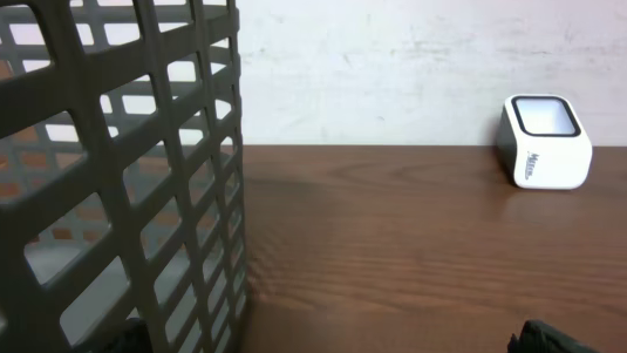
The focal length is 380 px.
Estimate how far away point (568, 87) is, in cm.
55.1
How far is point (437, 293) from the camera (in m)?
0.326
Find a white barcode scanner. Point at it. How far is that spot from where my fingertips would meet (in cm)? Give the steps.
Where the fingertips would meet: pixel (326, 342), depth ≈ 9.5 cm
White barcode scanner: pixel (544, 146), depth ≈ 44.9 cm
Ahead = object depth − fingertip depth = 44.9 − 9.5 = 35.4 cm
Right of the fingertips ≈ 25.6 cm
Down from the fingertips ≈ -10.6 cm
Total distance = √(ahead² + right² + down²) = √(35.4² + 25.6² + (-10.6)²) = 45.0 cm
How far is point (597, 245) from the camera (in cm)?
37.8
